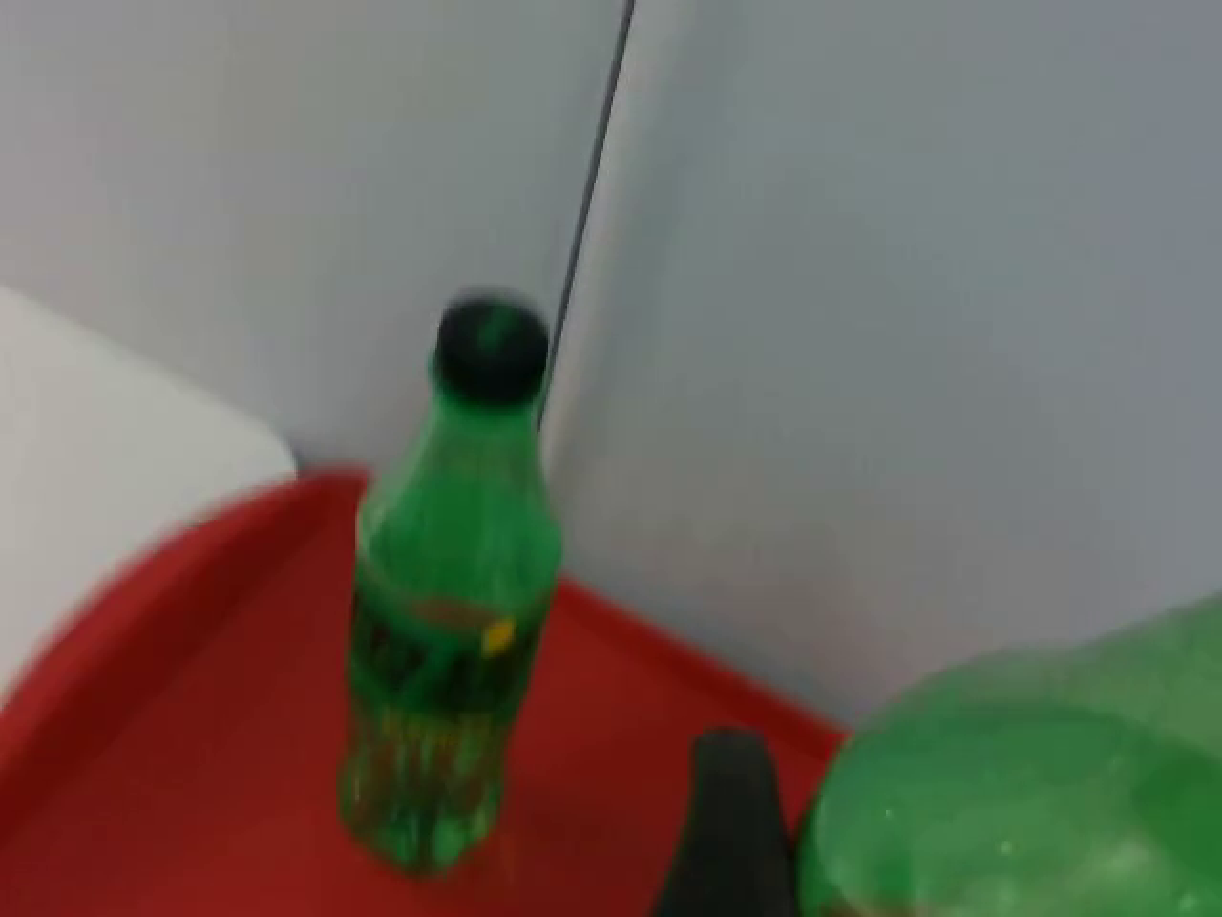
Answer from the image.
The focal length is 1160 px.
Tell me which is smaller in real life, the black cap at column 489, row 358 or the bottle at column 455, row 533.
The black cap

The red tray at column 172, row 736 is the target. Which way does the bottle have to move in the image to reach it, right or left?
Left

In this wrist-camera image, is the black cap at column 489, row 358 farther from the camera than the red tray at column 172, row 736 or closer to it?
Closer

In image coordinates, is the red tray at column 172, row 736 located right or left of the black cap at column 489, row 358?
Left

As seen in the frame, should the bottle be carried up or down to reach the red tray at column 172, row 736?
Down

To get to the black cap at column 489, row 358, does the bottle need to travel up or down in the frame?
Up

